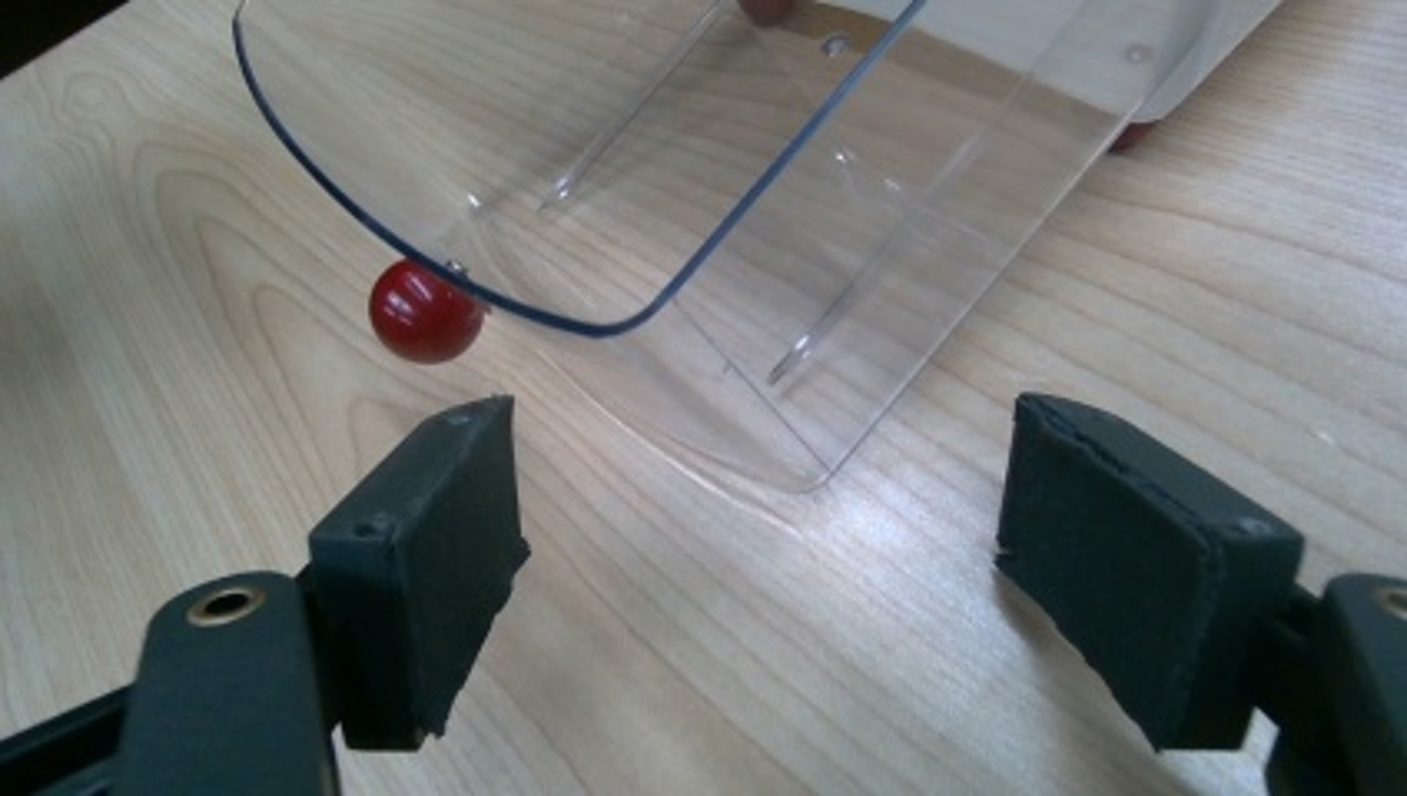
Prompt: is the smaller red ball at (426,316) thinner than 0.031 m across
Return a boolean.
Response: true

